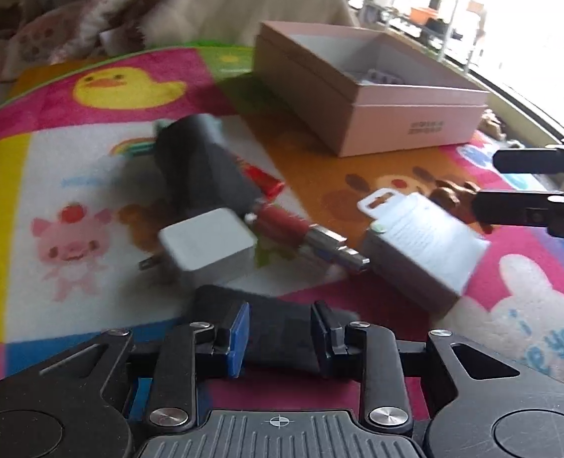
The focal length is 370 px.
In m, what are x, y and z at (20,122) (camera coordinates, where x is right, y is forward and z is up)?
(-0.240, 0.272, 0.096)

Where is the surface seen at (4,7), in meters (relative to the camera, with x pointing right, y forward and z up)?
(-0.673, 0.593, 0.533)

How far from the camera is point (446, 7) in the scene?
2.03 m

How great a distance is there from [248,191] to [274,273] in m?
0.06

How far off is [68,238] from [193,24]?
40.4cm

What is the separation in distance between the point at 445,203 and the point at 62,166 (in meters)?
0.28

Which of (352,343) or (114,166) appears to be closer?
(352,343)

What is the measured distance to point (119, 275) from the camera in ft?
0.61

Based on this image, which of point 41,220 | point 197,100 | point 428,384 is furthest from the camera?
point 197,100

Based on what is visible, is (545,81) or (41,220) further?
(545,81)

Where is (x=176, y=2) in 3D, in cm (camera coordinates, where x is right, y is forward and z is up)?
(-14.2, 42.4, 30.6)

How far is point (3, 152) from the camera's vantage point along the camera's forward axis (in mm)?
237

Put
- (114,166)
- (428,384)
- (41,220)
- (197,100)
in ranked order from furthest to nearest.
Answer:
(197,100), (114,166), (41,220), (428,384)

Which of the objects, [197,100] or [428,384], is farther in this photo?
[197,100]

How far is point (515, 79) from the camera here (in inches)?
78.26

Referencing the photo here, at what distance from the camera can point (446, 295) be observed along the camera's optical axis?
7.39 inches

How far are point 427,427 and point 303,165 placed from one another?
249 millimetres

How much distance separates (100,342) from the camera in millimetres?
85

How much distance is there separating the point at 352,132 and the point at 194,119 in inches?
5.20

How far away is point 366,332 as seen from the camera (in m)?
0.10

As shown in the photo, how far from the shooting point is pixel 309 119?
0.34 meters

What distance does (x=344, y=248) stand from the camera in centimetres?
20.1

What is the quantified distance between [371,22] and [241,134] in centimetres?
292.6
